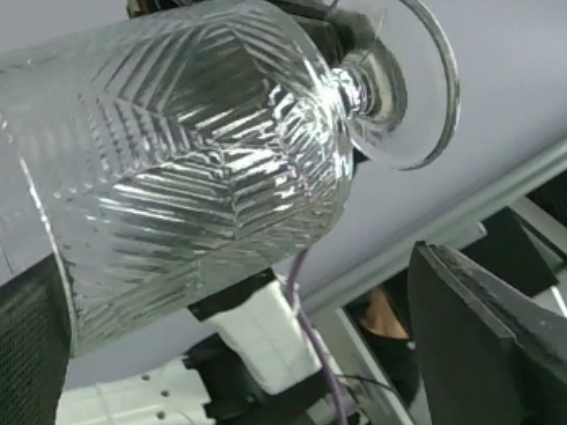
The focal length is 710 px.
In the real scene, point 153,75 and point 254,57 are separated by 0.9 in, point to point.
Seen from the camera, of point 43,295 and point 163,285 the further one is point 163,285.
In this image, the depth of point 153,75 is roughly 5.7 in.
